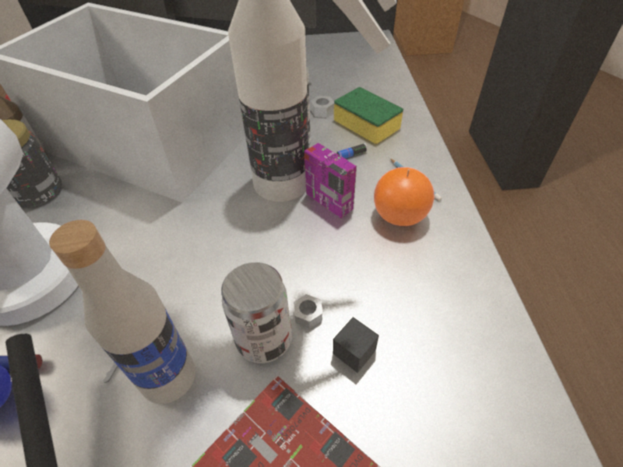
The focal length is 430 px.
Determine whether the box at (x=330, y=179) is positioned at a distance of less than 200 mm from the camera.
nope
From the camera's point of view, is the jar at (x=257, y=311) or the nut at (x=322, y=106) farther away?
The farther one is the nut.
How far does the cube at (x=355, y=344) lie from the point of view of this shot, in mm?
Somewhere near 442 mm.
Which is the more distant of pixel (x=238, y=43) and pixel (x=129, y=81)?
Pixel (x=129, y=81), by depth.
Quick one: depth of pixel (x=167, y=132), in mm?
Close to 559 mm.
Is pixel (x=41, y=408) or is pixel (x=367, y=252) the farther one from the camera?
Pixel (x=367, y=252) sits farther back.
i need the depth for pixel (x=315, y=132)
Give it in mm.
Pixel (x=315, y=132) sits about 746 mm away.
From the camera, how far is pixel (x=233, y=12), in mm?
788 mm or so.
